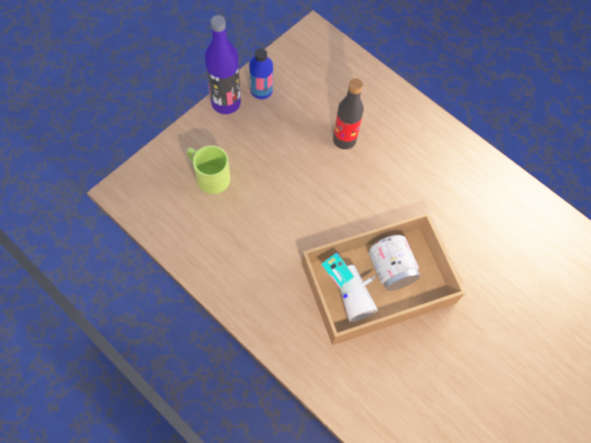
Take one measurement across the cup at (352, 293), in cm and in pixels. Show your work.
Physical span ~ 5.4 cm
Edges: (342, 299), (365, 287)
Apparent span = sqrt((365 - 342)**2 + (299 - 287)**2) = 26 px
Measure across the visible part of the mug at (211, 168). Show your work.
Physical span ~ 11.3 cm
Edges: (204, 146), (220, 192)
Apparent span = sqrt((220 - 204)**2 + (192 - 146)**2) = 49 px
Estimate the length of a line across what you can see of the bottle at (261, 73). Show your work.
Physical span ~ 5.6 cm
Edges: (249, 73), (272, 73)
Apparent span = 272 - 249 = 23 px
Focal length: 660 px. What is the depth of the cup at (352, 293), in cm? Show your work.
Depth = focal length * physical span / apparent span = 660 * 5.4 / 26 = 137.1 cm
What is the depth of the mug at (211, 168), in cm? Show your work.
Depth = focal length * physical span / apparent span = 660 * 11.3 / 49 = 152.2 cm
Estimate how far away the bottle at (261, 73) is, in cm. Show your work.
Depth = focal length * physical span / apparent span = 660 * 5.6 / 23 = 160.7 cm
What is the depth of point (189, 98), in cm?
257.6
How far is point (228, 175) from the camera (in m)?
1.553
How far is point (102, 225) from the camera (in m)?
2.341
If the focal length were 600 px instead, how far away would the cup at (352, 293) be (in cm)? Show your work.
Depth = focal length * physical span / apparent span = 600 * 5.4 / 26 = 124.6 cm
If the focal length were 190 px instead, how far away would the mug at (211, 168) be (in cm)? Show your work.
Depth = focal length * physical span / apparent span = 190 * 11.3 / 49 = 43.8 cm
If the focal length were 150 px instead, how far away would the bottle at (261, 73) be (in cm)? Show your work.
Depth = focal length * physical span / apparent span = 150 * 5.6 / 23 = 36.5 cm
